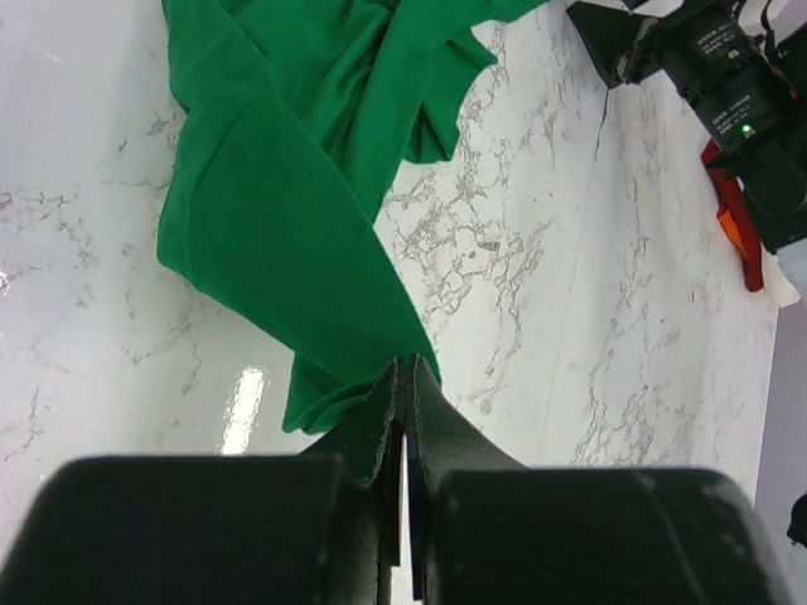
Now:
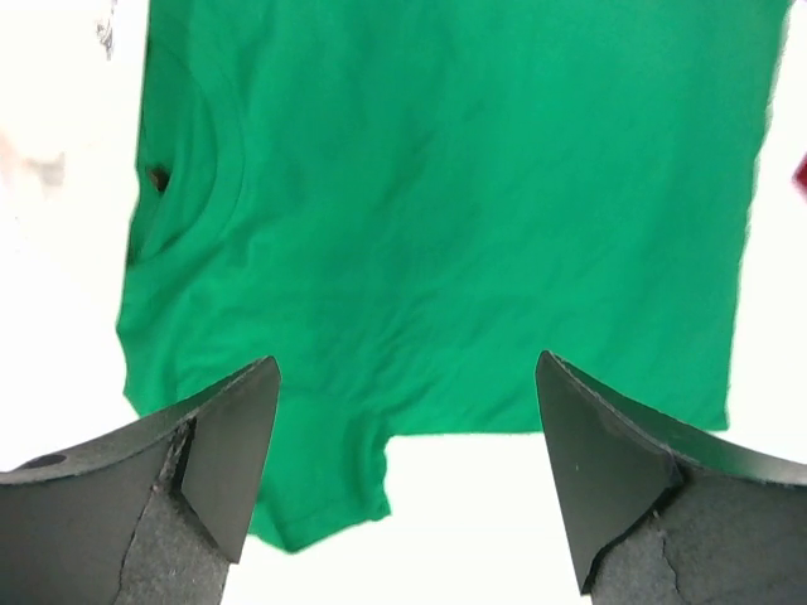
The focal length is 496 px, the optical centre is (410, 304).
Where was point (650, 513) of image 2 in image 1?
on the gripper
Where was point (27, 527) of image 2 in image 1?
on the gripper
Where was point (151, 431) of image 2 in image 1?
on the gripper
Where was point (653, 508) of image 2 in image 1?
on the gripper
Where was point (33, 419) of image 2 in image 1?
out of view
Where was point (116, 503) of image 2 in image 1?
on the gripper
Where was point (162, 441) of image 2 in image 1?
on the gripper
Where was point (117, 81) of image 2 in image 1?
out of view
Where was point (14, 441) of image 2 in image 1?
out of view
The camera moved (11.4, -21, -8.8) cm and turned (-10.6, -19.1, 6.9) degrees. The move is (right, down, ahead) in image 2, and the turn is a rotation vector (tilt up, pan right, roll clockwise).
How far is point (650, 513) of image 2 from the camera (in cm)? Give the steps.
Match in image 1: it moves with the camera, so can't triangulate
Depth ≈ 7.8 cm
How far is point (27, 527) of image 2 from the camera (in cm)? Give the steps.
Match in image 1: it moves with the camera, so can't triangulate
Depth ≈ 5.3 cm
